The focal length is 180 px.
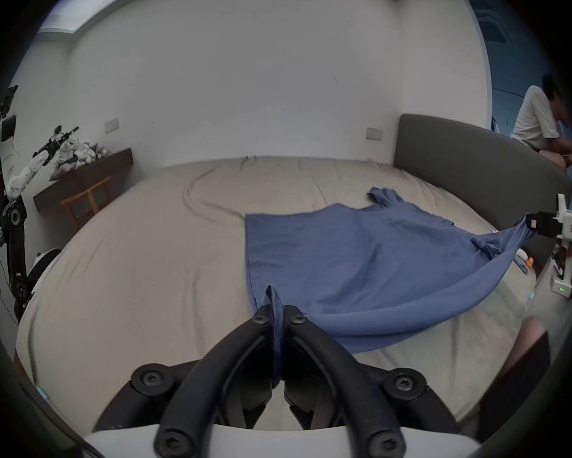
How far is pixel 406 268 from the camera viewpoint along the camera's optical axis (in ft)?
1.023

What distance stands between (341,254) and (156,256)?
41.5cm

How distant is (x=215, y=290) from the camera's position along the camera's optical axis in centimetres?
28.2

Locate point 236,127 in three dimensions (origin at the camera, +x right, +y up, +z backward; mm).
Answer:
(-343, 704, -1079)

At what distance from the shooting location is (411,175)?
1142mm

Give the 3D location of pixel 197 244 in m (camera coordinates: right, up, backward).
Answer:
(-0.208, -0.036, -0.385)

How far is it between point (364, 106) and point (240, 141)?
39.65 inches

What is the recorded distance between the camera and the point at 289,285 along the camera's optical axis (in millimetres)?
302

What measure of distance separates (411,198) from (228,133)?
1.191 meters

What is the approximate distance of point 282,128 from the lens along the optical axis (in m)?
1.139

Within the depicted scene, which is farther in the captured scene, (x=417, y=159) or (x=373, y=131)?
(x=373, y=131)

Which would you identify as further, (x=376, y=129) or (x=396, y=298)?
(x=376, y=129)

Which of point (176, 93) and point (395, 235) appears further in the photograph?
point (176, 93)

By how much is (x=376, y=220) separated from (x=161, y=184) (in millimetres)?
988

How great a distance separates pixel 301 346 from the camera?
0.066m

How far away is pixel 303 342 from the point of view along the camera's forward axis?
0.069m

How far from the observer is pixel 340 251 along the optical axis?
367 mm

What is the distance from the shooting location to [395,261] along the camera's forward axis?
0.330 meters

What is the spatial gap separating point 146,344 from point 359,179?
1016mm

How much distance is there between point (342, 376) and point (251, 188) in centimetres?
69.3

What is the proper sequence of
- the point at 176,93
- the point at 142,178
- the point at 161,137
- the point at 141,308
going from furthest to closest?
the point at 142,178 → the point at 161,137 → the point at 176,93 → the point at 141,308

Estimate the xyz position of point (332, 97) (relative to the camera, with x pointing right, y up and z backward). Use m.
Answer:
(0.344, 0.962, -1.049)

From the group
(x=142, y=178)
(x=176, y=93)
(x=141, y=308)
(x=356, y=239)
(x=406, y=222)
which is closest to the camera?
(x=141, y=308)
